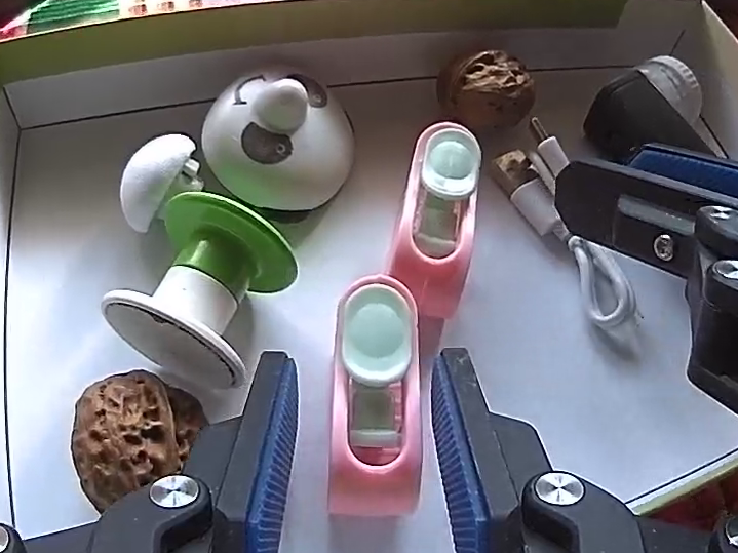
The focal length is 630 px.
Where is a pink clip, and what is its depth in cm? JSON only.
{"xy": [375, 458], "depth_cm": 11.4}
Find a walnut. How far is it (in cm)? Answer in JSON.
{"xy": [483, 91], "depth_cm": 17.1}
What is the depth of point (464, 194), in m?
0.15
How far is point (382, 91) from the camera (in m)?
0.20
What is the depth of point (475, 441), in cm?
9.0
